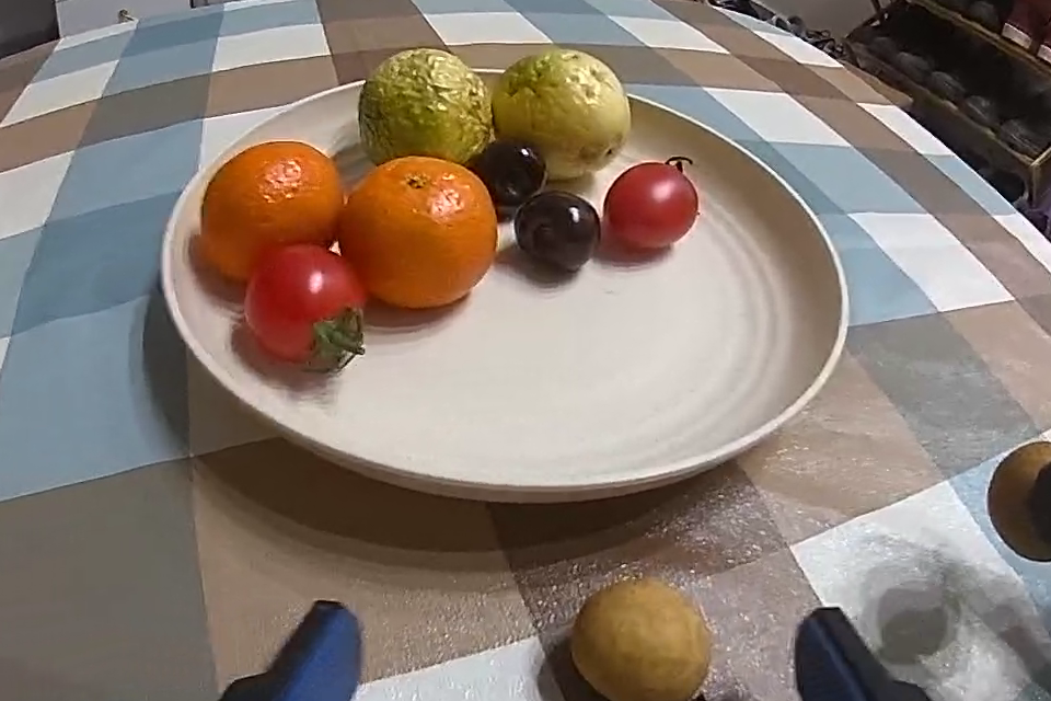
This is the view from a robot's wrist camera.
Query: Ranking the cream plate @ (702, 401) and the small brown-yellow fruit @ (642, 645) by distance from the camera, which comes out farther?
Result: cream plate
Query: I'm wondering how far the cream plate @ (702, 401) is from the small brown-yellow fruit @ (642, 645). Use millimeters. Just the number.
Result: 77
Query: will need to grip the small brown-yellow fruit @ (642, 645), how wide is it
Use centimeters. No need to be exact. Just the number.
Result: 3
